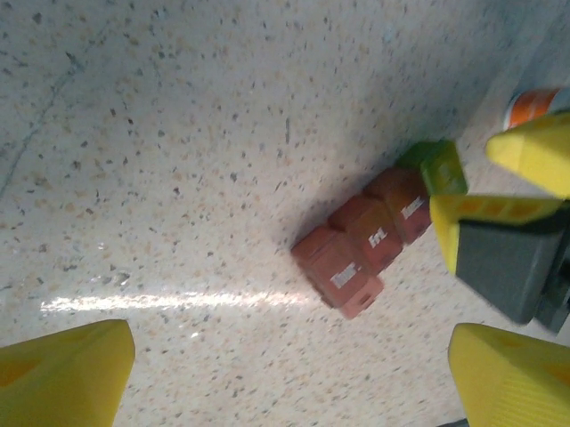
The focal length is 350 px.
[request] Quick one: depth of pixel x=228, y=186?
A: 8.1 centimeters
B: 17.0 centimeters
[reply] B: 17.0 centimeters
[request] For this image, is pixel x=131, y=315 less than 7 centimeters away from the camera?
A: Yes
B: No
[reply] B: No
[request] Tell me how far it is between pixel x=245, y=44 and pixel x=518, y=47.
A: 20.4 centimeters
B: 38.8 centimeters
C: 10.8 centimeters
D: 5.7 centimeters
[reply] A: 20.4 centimeters
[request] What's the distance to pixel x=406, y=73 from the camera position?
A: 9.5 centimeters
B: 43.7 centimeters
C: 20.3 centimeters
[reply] C: 20.3 centimeters
